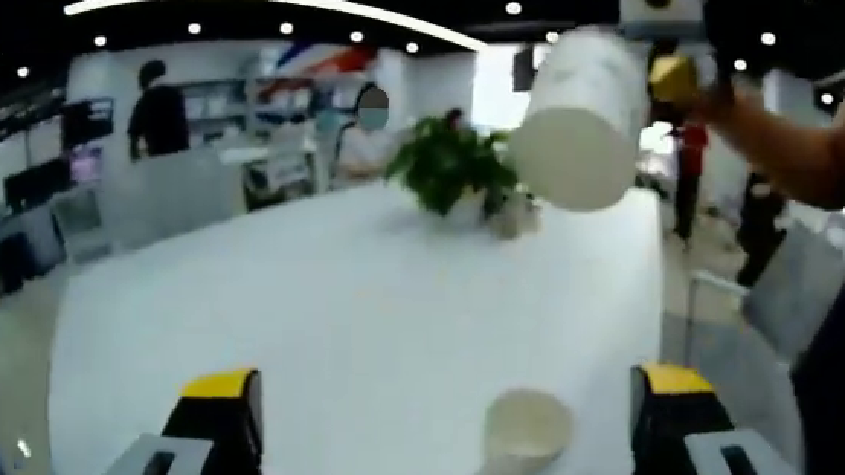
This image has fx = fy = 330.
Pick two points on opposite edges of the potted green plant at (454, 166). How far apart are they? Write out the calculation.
Real size ≈ 24.9 cm
Opposite edges: (442, 216), (464, 127)
Size in pixels = √((464 − 442)² + (216 − 127)²) = 92 px
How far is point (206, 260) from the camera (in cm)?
66.4
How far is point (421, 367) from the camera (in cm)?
41.8
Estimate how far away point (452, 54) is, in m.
5.96
